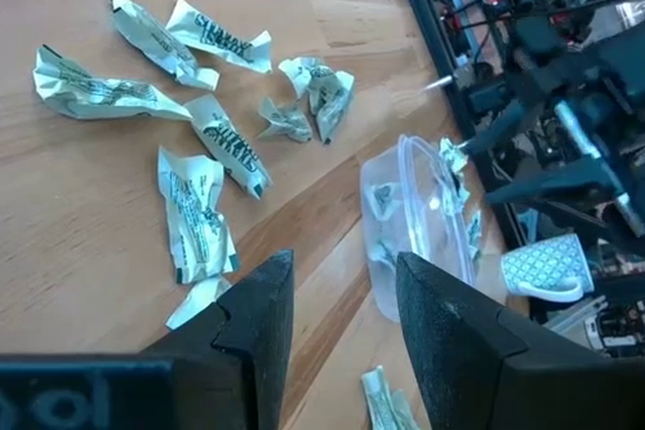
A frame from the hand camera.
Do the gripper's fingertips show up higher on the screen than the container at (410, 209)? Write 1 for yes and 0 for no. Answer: 0
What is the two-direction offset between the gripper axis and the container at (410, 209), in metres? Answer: right: 0.056, down: 0.047
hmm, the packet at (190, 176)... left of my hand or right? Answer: left
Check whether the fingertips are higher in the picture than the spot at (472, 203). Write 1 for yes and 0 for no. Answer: 0
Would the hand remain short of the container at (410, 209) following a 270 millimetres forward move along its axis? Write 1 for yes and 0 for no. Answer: 0
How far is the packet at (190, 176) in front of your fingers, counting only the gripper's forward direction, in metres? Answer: 0.085
